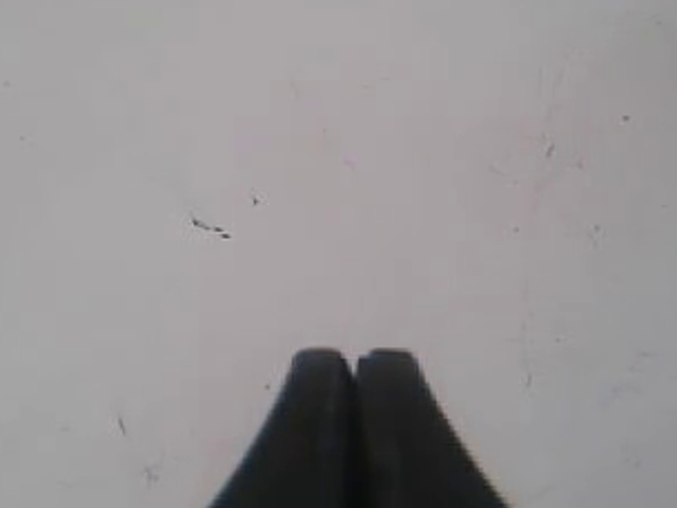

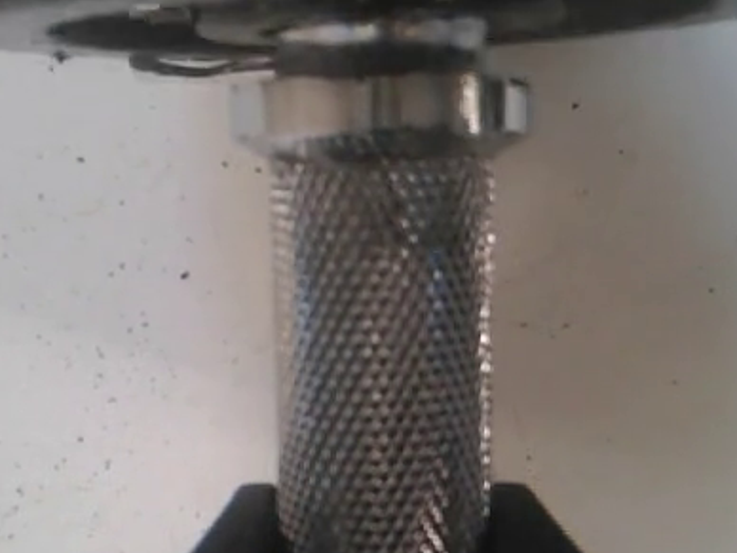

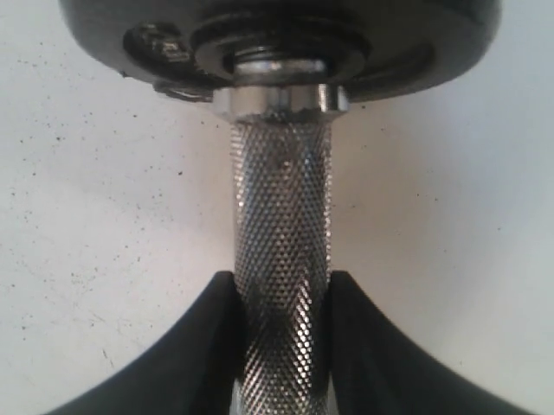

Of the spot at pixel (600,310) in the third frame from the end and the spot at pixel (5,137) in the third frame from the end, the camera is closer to the spot at pixel (600,310) in the third frame from the end.
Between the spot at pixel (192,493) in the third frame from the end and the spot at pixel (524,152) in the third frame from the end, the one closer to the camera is the spot at pixel (192,493) in the third frame from the end.
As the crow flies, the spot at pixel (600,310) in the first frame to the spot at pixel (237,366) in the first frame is 4 inches.
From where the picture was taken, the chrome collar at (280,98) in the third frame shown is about 3 inches away.
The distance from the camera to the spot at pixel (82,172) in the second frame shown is 6 inches.
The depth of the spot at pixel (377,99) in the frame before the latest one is 3 inches.
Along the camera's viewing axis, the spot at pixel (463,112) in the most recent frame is 6 inches out.
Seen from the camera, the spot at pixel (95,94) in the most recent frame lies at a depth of 6 inches.
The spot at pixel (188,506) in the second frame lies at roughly 6 inches from the camera.
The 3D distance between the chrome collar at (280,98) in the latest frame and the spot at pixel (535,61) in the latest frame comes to 5 inches.
